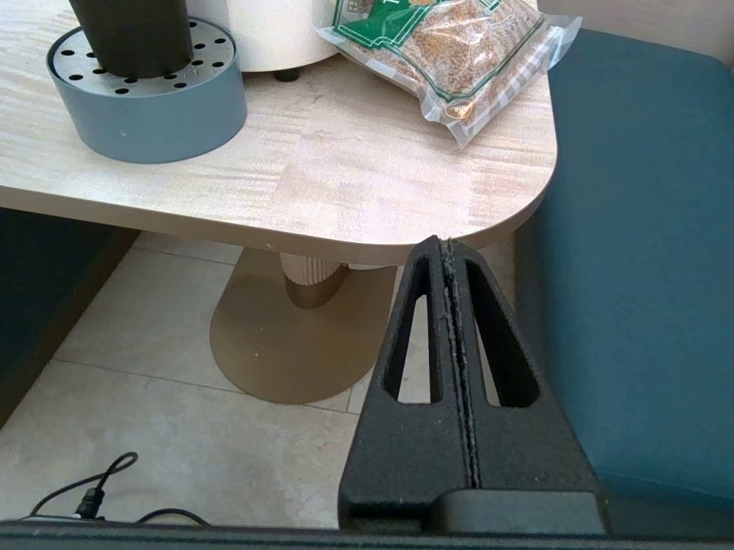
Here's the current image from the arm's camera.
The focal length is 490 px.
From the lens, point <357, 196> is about 323 millimeters away.
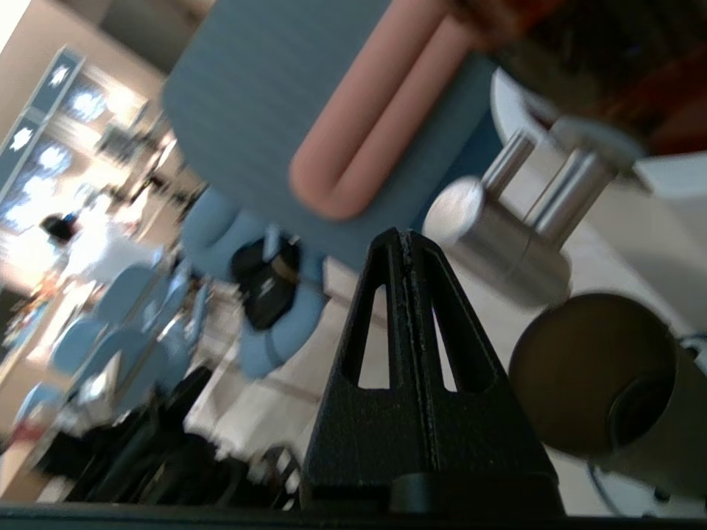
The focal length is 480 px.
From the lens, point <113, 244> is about 3407 millimeters away.
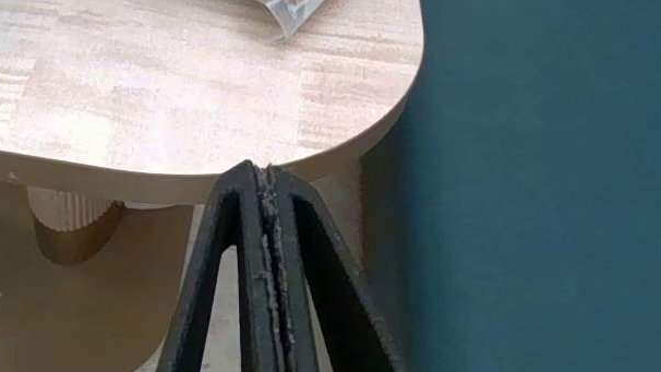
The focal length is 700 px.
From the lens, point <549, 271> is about 688 millimeters away.
